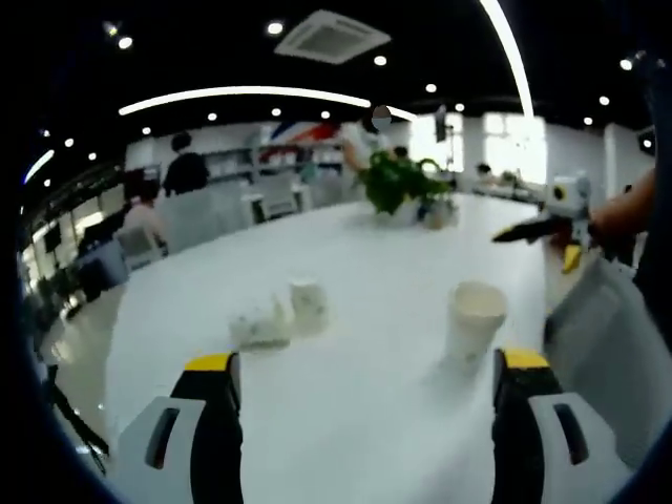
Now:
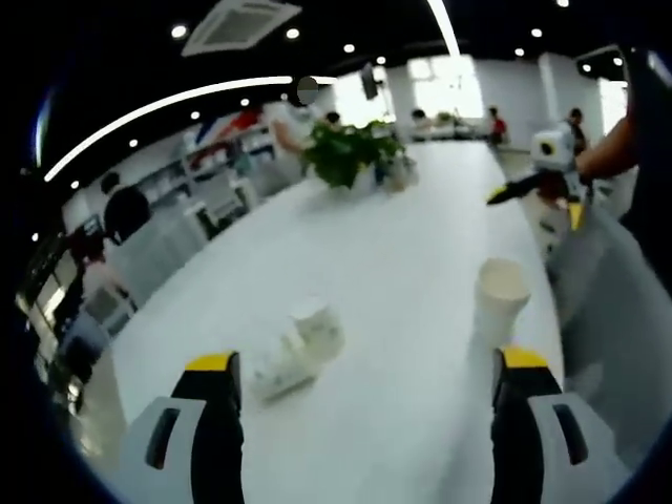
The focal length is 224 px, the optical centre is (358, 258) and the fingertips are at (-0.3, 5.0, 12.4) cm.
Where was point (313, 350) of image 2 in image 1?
[300, 322]
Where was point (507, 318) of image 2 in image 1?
[482, 339]
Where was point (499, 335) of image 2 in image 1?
[472, 355]
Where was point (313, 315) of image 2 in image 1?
[306, 286]
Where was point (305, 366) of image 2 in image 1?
[282, 329]
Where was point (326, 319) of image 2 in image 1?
[317, 297]
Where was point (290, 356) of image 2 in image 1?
[275, 315]
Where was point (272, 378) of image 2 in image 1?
[250, 325]
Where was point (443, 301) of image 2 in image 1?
[431, 322]
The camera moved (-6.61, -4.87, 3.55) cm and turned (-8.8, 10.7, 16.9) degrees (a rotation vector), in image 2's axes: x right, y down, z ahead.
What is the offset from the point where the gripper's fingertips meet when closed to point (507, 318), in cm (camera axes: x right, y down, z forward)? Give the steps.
In image 1: (482, 339)
Lens distortion: too large to triangulate
Depth ≈ 20.6 cm
Right of the camera ≈ 16.9 cm
Down from the camera ≈ 6.8 cm
Offset = (right, down, depth) − fingertips = (16.9, 6.8, 20.6) − (-0.3, 5.0, 12.4) = (17.2, 1.8, 8.2) cm
Would the fingertips close on that exact spot? no
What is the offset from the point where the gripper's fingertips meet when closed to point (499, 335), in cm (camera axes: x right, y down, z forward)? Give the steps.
In image 1: (472, 355)
Lens distortion: too large to triangulate
Depth ≈ 22.8 cm
Right of the camera ≈ 17.6 cm
Down from the camera ≈ 9.7 cm
Offset = (right, down, depth) − fingertips = (17.6, 9.7, 22.8) − (-0.3, 5.0, 12.4) = (17.9, 4.7, 10.4) cm
Would the fingertips close on that exact spot? no
